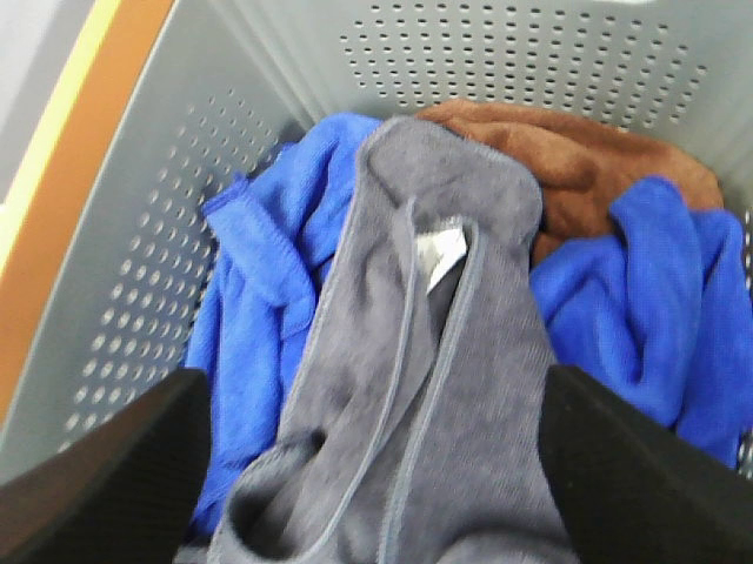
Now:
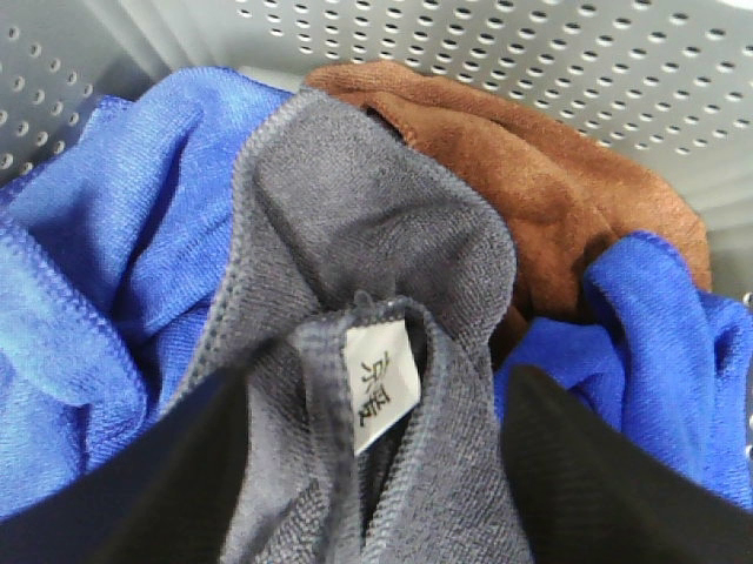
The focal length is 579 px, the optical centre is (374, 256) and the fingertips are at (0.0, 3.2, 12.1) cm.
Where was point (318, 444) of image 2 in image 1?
[407, 291]
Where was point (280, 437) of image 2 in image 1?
[388, 295]
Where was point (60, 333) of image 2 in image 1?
[268, 252]
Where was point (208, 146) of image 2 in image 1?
[343, 156]
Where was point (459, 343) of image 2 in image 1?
[499, 240]
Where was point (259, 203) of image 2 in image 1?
[371, 176]
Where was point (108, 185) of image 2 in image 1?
[290, 179]
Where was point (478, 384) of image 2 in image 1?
[511, 261]
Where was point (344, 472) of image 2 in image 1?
[421, 295]
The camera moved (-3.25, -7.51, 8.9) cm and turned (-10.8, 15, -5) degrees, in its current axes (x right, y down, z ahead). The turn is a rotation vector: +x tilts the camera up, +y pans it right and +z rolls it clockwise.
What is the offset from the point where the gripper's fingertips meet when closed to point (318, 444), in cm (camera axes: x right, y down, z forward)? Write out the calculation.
In image 1: (407, 291)
Lens distortion: small
Corrected for the turn = (407, 291) rotated by (10.8, -15, 5) degrees = (255, 177)
Parallax in y = 177 - 444 = -267 px
Pixels from centre = 177 - 256 = -79 px
Depth = (focal length × move down - pixels from centre × move ahead) / parallax = (579 × (-7.51) - (-79) × 8.9) / (-267) = (-4348.29 - (-703.1)) / (-267) = -3645.19 / (-267) = 13.7 cm
Right of the camera = (x - centre x) × depth / focal length = (318 - 374) × 13.7 / 579 = -1.3 cm
Down from the camera = (y - centre y) × depth / focal length = (444 - 256) × 13.7 / 579 = 4.4 cm
Offset = (right, down, depth) - fingertips = (-1.3, 4.4, 13.7) - (0.0, 3.2, 12.1) = (-1.3, 1.2, 1.6) cm
Would the fingertips close on that exact spot? maybe
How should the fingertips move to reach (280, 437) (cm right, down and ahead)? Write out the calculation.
In image 1: (388, 295)
Lens distortion: small
Corrected for the turn = (388, 295) rotated by (10.8, -15, 5) degrees = (234, 179)
Parallax in y = 179 - 437 = -258 px
Pixels from centre = 179 - 256 = -77 px
Depth = (focal length × move down - pixels from centre × move ahead) / parallax = (579 × (-7.51) - (-77) × 8.9) / (-258) = (-4348.29 - (-685.3)) / (-258) = -3662.99 / (-258) = 14.2 cm
Right of the camera = (x - centre x) × depth / focal length = (280 - 374) × 14.2 / 579 = -2.3 cm
Down from the camera = (y - centre y) × depth / focal length = (437 - 256) × 14.2 / 579 = 4.4 cm
Offset = (right, down, depth) - fingertips = (-2.3, 4.4, 14.2) - (0.0, 3.2, 12.1) = (-2.3, 1.2, 2.1) cm
Would the fingertips close on that exact spot? no
